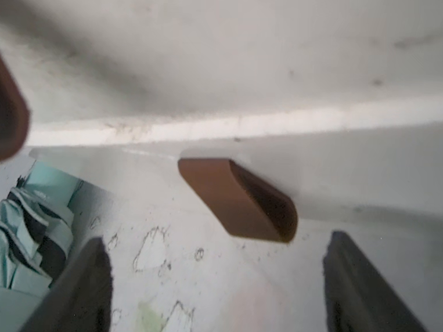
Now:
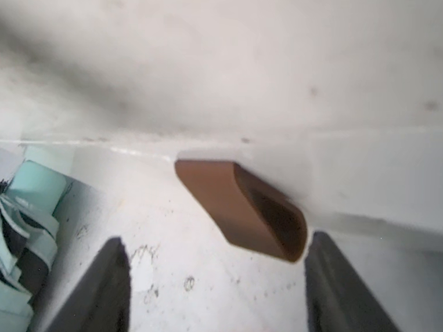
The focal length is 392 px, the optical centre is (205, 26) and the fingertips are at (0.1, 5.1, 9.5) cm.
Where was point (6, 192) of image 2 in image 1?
[25, 186]
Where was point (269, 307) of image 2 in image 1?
[271, 265]
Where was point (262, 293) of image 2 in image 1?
[265, 254]
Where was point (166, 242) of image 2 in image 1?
[176, 223]
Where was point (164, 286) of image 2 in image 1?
[176, 259]
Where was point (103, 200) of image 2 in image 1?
[114, 193]
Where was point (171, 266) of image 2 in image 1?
[182, 242]
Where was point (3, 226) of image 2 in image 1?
[24, 216]
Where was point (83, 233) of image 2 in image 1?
[97, 222]
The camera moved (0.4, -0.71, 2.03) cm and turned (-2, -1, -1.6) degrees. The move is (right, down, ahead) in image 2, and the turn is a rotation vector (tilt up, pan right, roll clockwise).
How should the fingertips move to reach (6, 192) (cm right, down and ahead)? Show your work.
In image 1: (25, 186)
Lens distortion: small
With the camera's turn undone = (25, 186) rotated by (2, 1, 1.6) degrees = (31, 164)
Parallax in y = 164 - 192 = -28 px
Pixels from centre = 164 - 26 = 138 px
Depth = (focal length * move down - pixels from centre * move ahead) / parallax = (392 * (-0.71) - 138 * 2.03) / (-28) = (-278.32 - 280.14) / (-28) = -558.46 / (-28) = 19.9 cm
Right of the camera ≈ -10.1 cm
Down from the camera ≈ 7.9 cm
From the fingertips = (right, down, depth) - fingertips = (-10.1, 7.9, 19.9) - (0.1, 5.1, 9.5) = (-10.2, 2.8, 10.4) cm
If I closed now, would that point be between the fingertips? no
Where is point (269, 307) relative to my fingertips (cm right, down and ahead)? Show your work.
In image 1: (271, 265)
Lens distortion: small
With the camera's turn undone = (271, 265) rotated by (2, 1, 1.6) degrees = (270, 249)
Parallax in y = 249 - 307 = -58 px
Pixels from centre = 249 - 26 = 223 px
Depth = (focal length * move down - pixels from centre * move ahead) / parallax = (392 * (-0.71) - 223 * 2.03) / (-58) = (-278.32 - 452.69) / (-58) = -731.01 / (-58) = 12.6 cm
Right of the camera ≈ 2.1 cm
Down from the camera ≈ 8.4 cm
From the fingertips = (right, down, depth) - fingertips = (2.1, 8.4, 12.6) - (0.1, 5.1, 9.5) = (2.0, 3.3, 3.1) cm
If I closed now, would that point be between the fingertips? no
